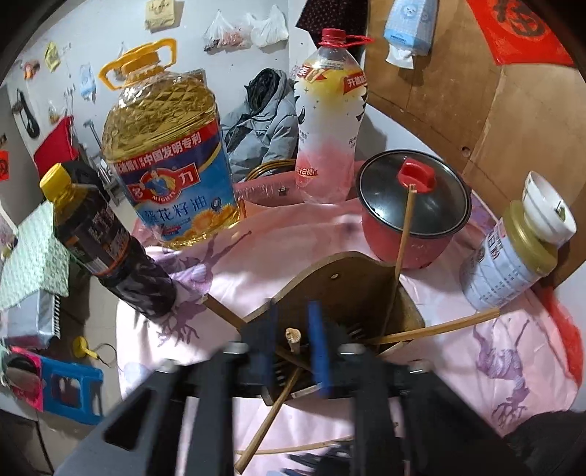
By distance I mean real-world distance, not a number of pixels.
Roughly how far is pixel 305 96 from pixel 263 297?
11.26 inches

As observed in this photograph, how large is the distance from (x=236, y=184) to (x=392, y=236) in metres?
0.351

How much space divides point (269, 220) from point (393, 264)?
24.6cm

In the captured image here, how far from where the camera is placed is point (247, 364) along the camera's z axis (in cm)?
7.4

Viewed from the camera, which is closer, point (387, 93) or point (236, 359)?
point (236, 359)

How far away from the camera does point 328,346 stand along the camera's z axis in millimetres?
83

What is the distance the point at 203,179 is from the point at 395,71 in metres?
0.856

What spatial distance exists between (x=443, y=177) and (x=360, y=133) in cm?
91.2

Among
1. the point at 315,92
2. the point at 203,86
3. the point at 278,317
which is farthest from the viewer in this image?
the point at 315,92

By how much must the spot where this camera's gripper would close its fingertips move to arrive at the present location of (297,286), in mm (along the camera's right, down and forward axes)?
(2, -12, 7)

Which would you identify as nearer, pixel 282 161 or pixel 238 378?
pixel 238 378

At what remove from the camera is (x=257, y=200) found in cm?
43.9

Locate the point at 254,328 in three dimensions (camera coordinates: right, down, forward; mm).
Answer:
(-18, 35, 95)

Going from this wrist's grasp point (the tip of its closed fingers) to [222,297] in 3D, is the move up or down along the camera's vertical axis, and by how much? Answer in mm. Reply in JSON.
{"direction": "down", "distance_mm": 37}

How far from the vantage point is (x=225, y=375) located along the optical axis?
0.065m

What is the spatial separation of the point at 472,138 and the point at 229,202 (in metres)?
0.678

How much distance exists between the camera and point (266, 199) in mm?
444

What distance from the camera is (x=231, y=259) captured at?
1.134ft

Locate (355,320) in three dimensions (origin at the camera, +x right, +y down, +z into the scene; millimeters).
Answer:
(59, 69, 207)

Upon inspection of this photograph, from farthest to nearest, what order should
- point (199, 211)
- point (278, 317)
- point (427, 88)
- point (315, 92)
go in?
point (427, 88) → point (199, 211) → point (315, 92) → point (278, 317)

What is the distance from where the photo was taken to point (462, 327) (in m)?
0.128

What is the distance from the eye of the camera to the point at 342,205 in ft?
1.309

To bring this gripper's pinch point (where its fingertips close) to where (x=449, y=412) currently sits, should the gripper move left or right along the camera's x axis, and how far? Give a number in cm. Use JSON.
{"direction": "right", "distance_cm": 4.9}

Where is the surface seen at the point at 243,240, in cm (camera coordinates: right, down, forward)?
(-8.3, -1.4, 35.8)

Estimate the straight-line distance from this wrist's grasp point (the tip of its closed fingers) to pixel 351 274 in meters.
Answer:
0.048

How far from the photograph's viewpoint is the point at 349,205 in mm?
403

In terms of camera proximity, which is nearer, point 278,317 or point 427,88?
point 278,317
